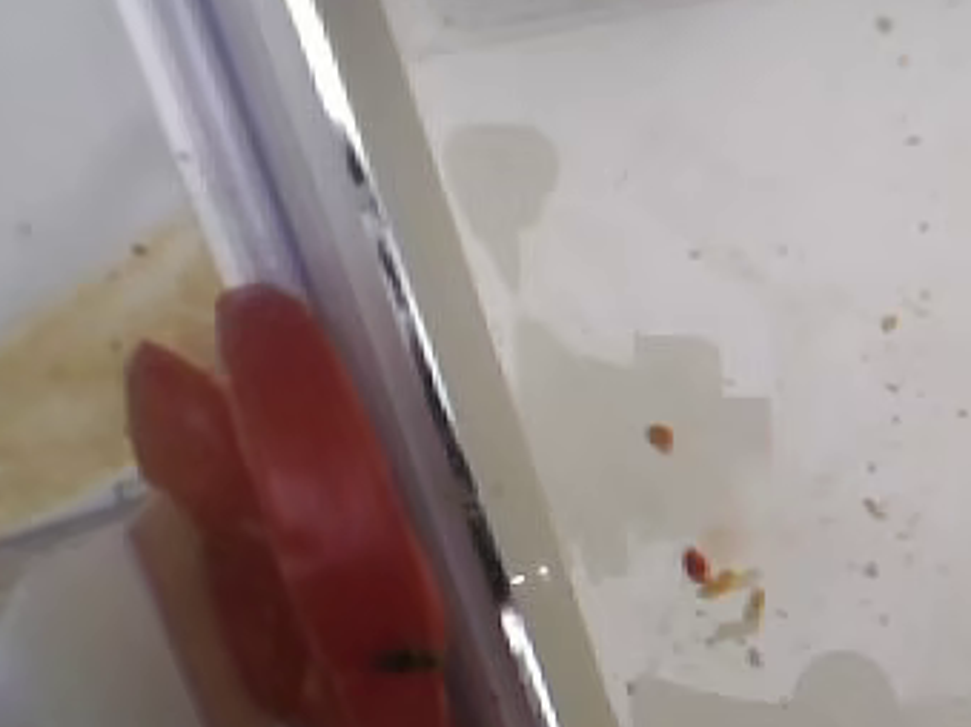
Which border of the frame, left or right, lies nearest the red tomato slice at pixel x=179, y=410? left
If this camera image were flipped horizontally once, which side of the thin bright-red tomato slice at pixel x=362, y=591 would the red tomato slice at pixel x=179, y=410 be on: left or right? right
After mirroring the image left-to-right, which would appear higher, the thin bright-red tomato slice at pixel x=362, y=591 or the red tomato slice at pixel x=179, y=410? the red tomato slice
